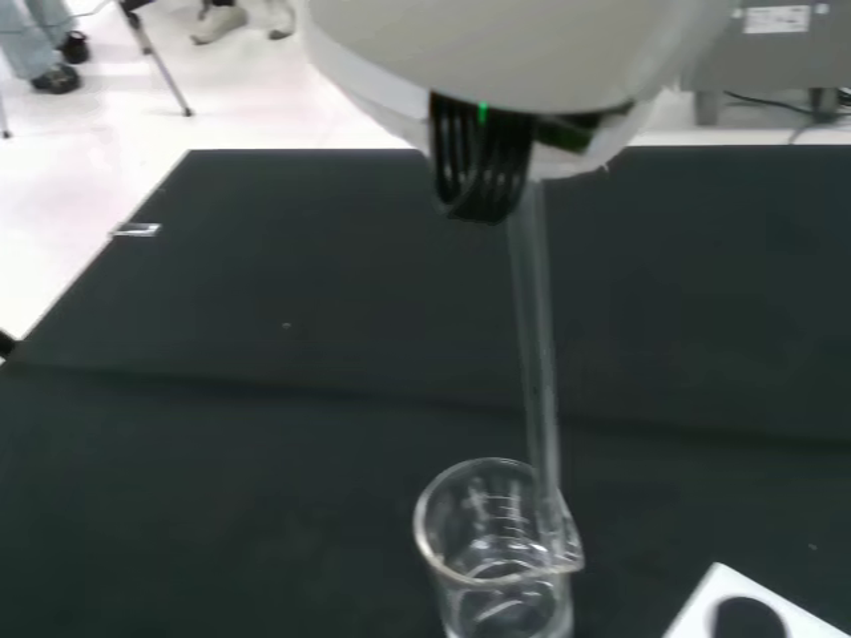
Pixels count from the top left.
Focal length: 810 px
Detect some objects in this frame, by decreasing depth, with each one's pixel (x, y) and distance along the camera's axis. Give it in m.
1. gray metal box: [766, 45], 1.995 m
2. clear glass beaker: [478, 529], 0.413 m

